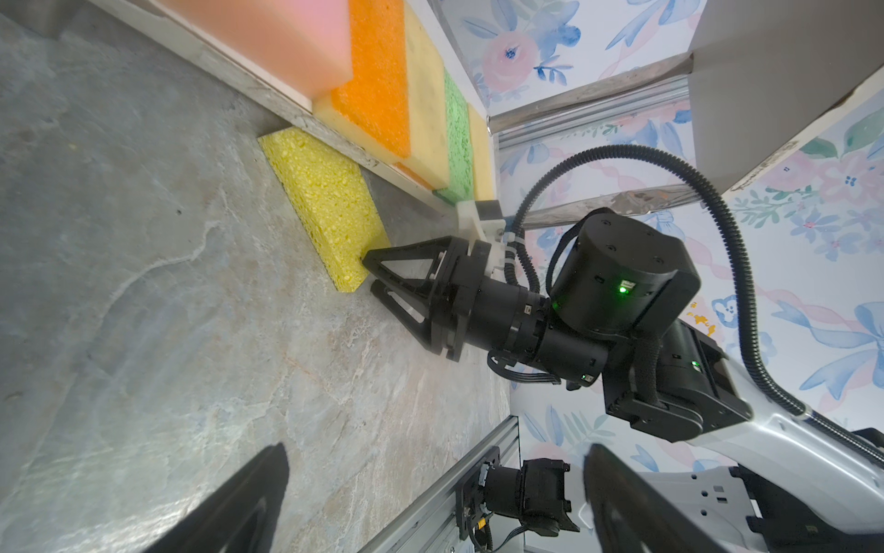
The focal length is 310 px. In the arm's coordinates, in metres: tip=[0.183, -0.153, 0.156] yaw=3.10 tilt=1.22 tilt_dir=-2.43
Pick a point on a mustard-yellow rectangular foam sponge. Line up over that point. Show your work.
Mustard-yellow rectangular foam sponge: pixel (320, 177)
Spot straight below the gripper: (181, 418)
Gap right in the image ≈ 0.058 m
Gap up in the image ≈ 0.154 m
Image right, in the arm's axes = (cos(yaw), sin(yaw)) = (cos(3.10), sin(3.10)) = (-0.999, 0.042)
Image up, in the arm's axes = (-sin(yaw), cos(yaw)) = (-0.042, -0.999)
Move = gap right × image right + gap up × image up = 0.058 × (-0.999, 0.042) + 0.154 × (-0.042, -0.999) = (-0.064, -0.151) m
New position = tip + move = (0.183, -0.153) + (-0.064, -0.151) = (0.119, -0.304) m
Length of the move = √((-0.064)² + (-0.151)²) = 0.164 m
Lined up before moving (within 0.02 m)? 0.164 ≥ 0.02, so no
